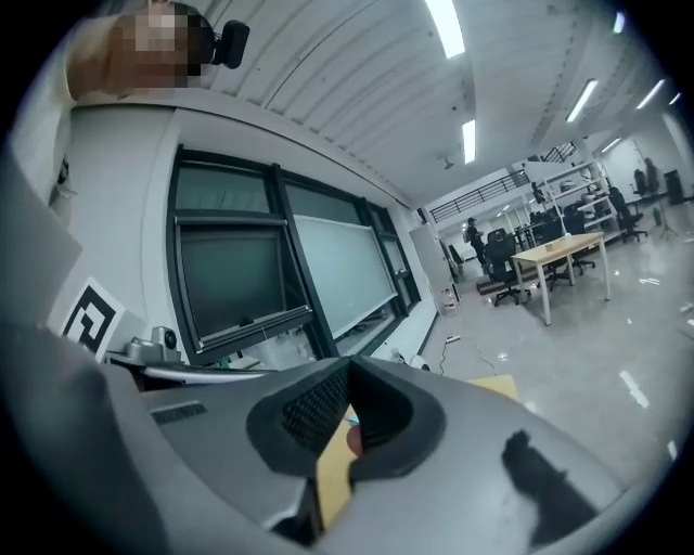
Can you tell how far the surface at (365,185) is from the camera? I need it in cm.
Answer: Estimated at 252.1 centimetres.
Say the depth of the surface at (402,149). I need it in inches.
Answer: Roughly 84.8 inches.
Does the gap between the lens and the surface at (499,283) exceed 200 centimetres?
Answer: yes
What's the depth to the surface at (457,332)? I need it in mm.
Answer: Depth: 2129 millimetres.
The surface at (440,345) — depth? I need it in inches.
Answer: About 78.6 inches.
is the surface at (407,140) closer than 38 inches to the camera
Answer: no
